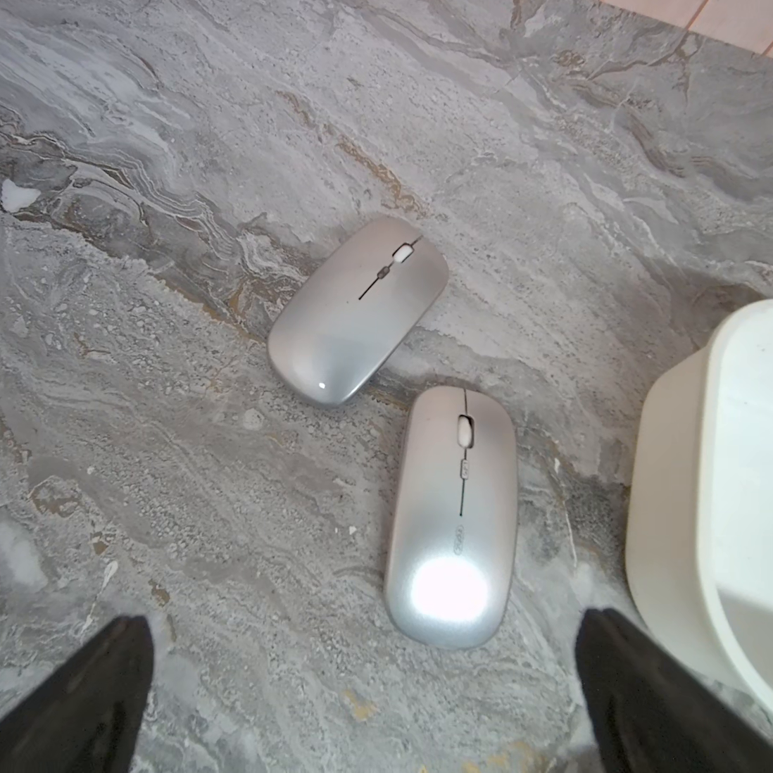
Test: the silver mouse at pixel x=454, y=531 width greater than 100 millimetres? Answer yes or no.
No
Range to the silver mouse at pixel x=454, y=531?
203 millimetres
